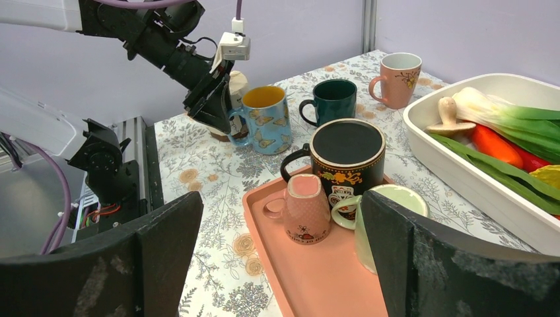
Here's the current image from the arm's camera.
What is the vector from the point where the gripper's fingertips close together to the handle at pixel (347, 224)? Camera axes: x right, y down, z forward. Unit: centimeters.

(9.2, 7.0, 25.5)

